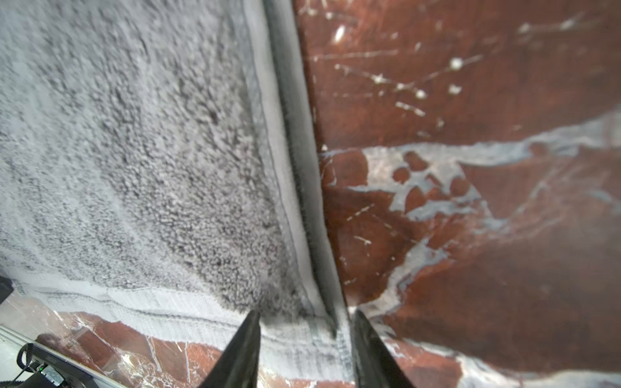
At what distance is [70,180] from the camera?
0.099 meters

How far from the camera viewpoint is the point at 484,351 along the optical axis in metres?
0.079

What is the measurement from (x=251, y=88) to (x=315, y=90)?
0.019m

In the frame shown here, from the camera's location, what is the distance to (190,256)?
10.0 cm

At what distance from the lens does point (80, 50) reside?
0.071 meters

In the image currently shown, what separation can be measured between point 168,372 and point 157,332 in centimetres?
7.4

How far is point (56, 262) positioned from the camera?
6.03 inches

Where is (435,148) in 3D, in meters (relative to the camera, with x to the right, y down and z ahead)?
(0.037, -0.012, 0.061)

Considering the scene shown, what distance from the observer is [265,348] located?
114mm

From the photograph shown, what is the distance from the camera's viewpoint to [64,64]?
7.4cm

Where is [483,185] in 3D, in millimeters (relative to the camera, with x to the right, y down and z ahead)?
(50, -3, 61)

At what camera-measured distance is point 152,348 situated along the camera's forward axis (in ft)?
0.634

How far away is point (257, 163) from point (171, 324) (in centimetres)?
13.5

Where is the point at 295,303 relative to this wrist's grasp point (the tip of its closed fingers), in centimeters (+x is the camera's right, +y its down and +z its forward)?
(-0.2, -0.7, 0.0)

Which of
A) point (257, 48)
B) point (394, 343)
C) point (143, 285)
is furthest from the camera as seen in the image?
point (143, 285)

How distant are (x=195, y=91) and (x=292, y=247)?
5.9 cm

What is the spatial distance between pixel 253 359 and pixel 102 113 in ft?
0.323

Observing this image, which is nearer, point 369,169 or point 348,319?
point 369,169

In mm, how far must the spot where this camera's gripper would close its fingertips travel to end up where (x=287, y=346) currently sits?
23

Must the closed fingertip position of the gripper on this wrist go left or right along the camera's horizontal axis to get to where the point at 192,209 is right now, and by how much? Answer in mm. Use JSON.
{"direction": "left", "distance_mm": 43}

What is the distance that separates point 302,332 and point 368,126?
87 mm

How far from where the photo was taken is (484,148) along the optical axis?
0.188ft

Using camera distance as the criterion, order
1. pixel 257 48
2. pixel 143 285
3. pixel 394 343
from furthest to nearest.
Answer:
pixel 143 285 → pixel 394 343 → pixel 257 48

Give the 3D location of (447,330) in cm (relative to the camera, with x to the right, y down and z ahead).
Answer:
(5.4, 4.7, 8.1)

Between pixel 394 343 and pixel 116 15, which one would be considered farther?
pixel 394 343

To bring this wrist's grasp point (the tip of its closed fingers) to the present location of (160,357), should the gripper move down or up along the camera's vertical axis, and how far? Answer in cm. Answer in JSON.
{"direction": "down", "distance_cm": 8.4}
